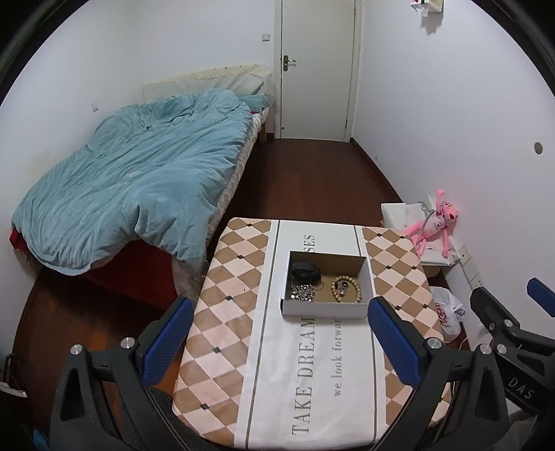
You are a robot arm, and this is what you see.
(1) please estimate depth for the spot at [337, 231]
Give it in centimeters. Tell me briefly.
Solution: Its depth is about 60.4 centimetres.
(2) camera to the spot at [201, 375] distance pls
Give it in centimeters. Tell me briefly.
Solution: About 32.0 centimetres from the camera.
(3) Estimate the camera's range to the spot at [206, 306]. Give it in centimeters. Tell me briefly.
Solution: Somewhere near 42.9 centimetres.
(4) Let me know whether the spot at [278, 264] is farther from the camera than 100 centimetres. Answer yes or no.
Solution: no
(5) Which one is farther, camera-wise: the spot at [118, 317] or the spot at [324, 341]? Tell me briefly.
Solution: The spot at [118, 317] sits farther back.
